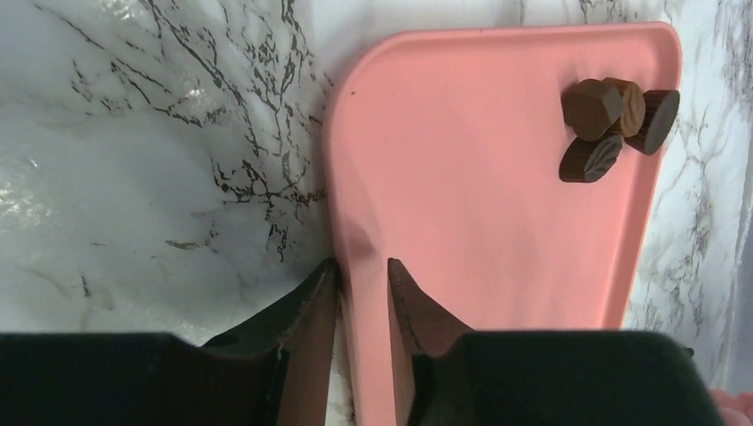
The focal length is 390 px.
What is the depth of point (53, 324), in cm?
10.9
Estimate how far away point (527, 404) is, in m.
0.031
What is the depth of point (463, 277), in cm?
19.1
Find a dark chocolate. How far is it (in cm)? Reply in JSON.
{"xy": [591, 101], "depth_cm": 17.7}
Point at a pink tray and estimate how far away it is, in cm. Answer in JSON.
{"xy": [513, 241], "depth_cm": 20.5}
